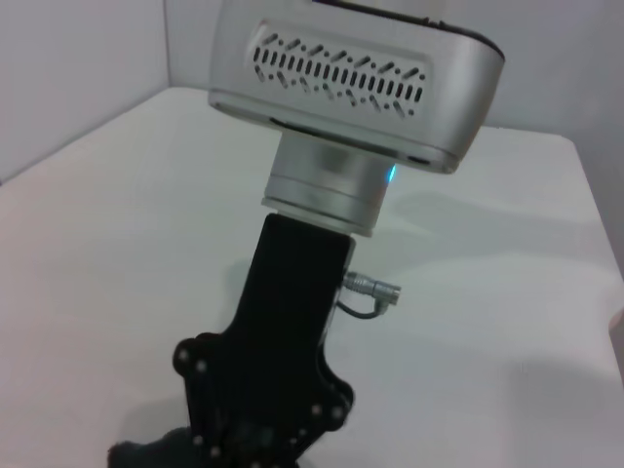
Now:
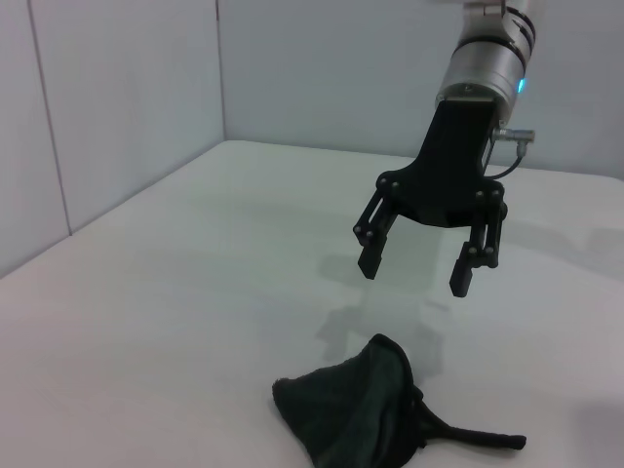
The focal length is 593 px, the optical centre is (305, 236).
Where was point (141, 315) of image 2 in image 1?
[75, 272]
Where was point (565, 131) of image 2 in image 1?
[515, 87]
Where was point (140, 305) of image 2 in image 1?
[74, 262]
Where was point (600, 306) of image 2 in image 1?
[539, 264]
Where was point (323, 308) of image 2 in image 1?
hidden
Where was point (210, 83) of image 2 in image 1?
[152, 25]
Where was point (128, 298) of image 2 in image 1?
[61, 254]
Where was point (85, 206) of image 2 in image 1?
[15, 154]
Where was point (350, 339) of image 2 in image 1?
hidden
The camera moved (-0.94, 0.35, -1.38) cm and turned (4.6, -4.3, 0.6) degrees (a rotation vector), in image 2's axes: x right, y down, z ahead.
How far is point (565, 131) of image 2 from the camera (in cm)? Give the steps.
Match in image 1: (515, 87)
Lens distortion: small
Without the rotation = (515, 87) rotated by (-4.6, 4.3, -0.6) degrees = (561, 131)
Parallax in x = 561 − 565 = -4 px, too small to triangulate
Estimated depth ≈ 80.9 cm
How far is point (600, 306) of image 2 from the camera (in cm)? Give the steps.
Match in image 1: (539, 264)
Lens distortion: small
Without the rotation = (539, 264) rotated by (-4.6, 4.3, -0.6) degrees = (595, 311)
Parallax in x = 595 − 600 = -5 px, too small to triangulate
Estimated depth ≈ 52.4 cm
